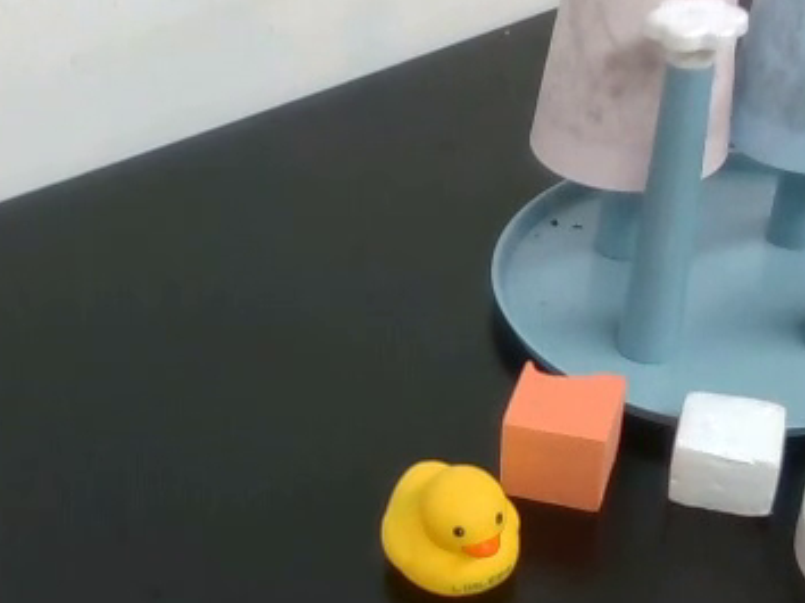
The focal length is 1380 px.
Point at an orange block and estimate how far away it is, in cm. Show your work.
Pixel: (562, 419)
Edges: (550, 503), (568, 377)
Size in the image = √((568 − 550)² + (503 − 377)²) = 127 px
Actual size ≈ 4.6 cm
Depth = focal length × actual size ÷ size in the image = 1380 × 4.6 ÷ 127 = 50.0 cm
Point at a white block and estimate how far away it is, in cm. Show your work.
Pixel: (728, 435)
Edges: (717, 511), (738, 397)
Size in the image = √((738 − 717)² + (511 − 397)²) = 116 px
Actual size ≈ 4.2 cm
Depth = focal length × actual size ÷ size in the image = 1380 × 4.2 ÷ 116 = 50.0 cm
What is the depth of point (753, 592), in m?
0.46
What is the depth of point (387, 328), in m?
0.58
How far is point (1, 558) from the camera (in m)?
0.49
